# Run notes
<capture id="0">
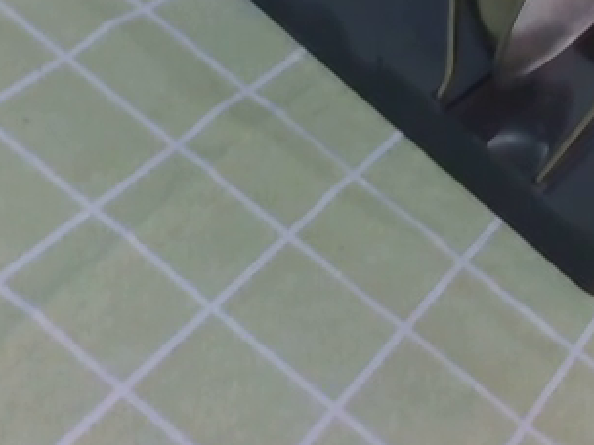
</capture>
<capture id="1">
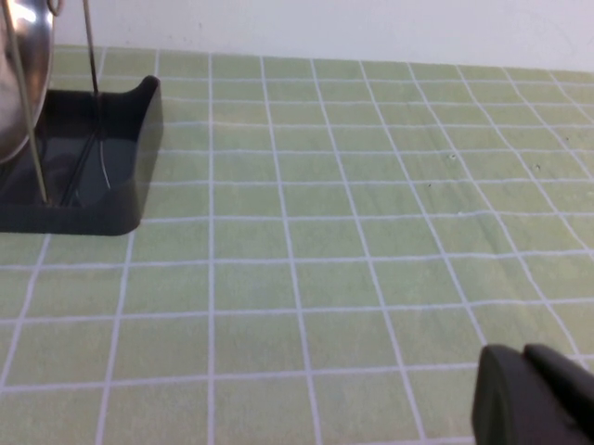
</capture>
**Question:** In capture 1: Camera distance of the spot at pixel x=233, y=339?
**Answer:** Depth: 0.290 metres.

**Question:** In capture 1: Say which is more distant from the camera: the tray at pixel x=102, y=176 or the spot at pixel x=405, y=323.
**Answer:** Looks like the tray at pixel x=102, y=176.

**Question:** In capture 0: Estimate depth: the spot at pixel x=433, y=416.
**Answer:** 0.353 metres.

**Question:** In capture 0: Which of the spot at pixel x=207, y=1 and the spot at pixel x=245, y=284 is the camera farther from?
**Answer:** The spot at pixel x=207, y=1 is further.

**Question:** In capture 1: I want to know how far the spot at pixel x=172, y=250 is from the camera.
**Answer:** About 0.334 metres from the camera.

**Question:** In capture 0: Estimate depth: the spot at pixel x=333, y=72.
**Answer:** Its depth is about 0.424 metres.

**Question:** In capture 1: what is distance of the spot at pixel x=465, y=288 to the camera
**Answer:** I'd say 0.335 metres.

